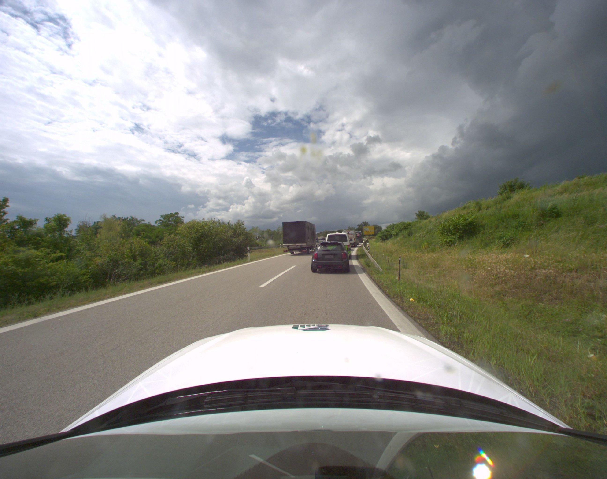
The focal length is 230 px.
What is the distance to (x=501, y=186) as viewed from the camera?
40.4 meters

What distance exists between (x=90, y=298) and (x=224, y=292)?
3.51m

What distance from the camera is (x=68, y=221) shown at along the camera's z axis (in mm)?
12933

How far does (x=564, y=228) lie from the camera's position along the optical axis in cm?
1066

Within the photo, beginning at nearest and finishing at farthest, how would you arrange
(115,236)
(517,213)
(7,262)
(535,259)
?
(535,259) < (7,262) < (517,213) < (115,236)

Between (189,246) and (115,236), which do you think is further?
(115,236)

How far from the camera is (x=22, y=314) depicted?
494 cm

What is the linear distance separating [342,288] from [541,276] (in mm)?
5102

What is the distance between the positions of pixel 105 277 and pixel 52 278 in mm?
3388

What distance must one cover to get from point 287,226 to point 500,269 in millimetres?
16643

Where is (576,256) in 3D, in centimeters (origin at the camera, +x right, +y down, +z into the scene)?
(682, 47, 577)

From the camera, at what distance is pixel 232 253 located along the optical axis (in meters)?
21.1

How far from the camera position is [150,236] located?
176 feet

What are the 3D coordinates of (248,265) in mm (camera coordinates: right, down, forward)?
(-3780, 1694, 14369)

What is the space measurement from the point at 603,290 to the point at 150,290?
11386 mm

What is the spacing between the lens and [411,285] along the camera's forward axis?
20.0 feet

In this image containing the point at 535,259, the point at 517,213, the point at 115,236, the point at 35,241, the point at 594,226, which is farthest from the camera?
the point at 115,236

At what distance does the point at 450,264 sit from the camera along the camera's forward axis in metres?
9.55

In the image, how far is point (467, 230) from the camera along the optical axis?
1685 centimetres

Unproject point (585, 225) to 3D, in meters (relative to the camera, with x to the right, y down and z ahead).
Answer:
(12.20, -0.53, 9.96)

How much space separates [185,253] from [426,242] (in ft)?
69.3

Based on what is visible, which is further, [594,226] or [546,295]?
[594,226]

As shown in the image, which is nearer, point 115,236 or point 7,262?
point 7,262
